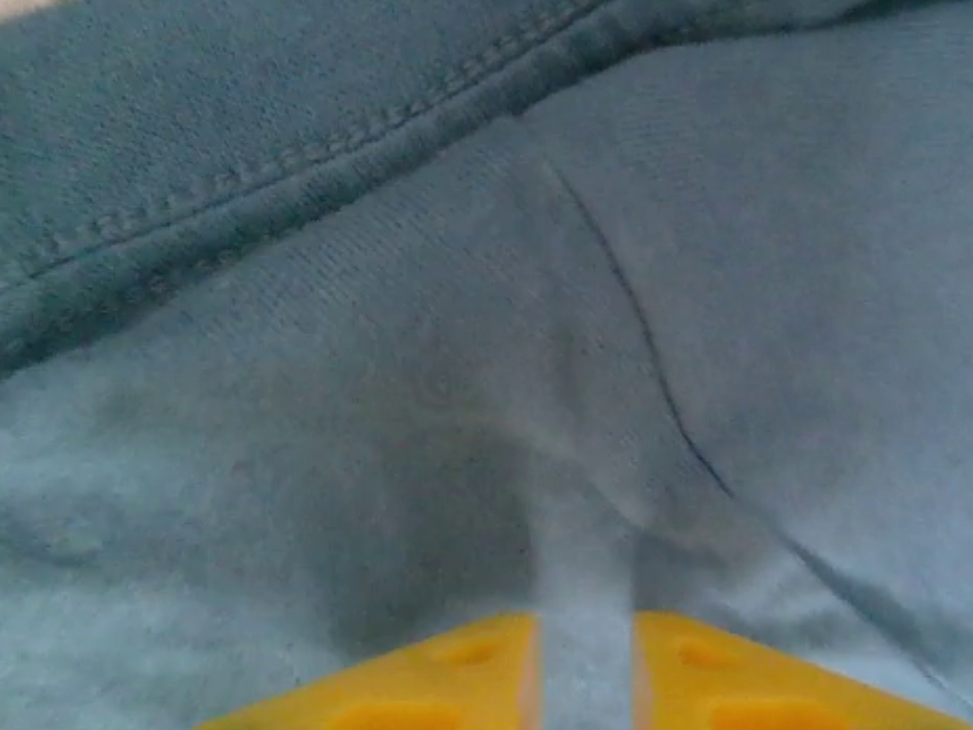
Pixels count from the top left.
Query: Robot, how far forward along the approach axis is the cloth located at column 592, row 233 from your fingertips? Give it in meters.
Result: 0.014 m.
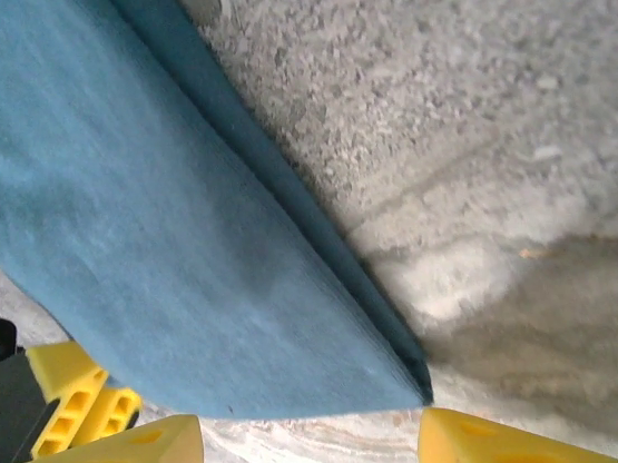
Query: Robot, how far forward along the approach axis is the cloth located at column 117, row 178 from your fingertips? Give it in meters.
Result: 0.039 m.
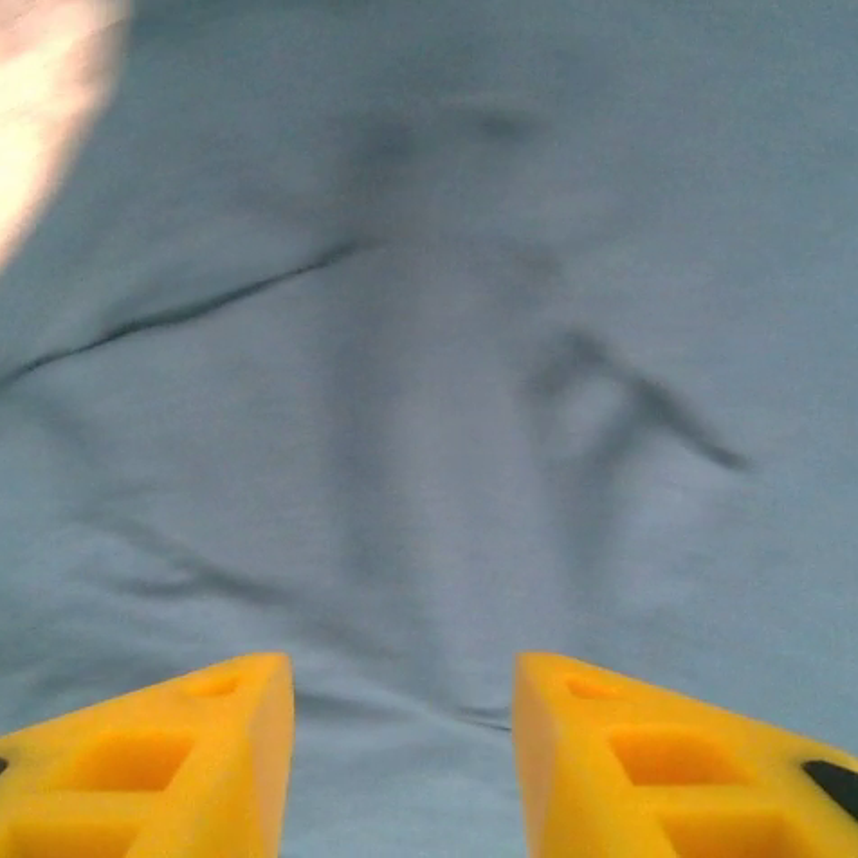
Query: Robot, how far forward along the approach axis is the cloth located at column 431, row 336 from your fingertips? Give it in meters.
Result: 0.123 m.
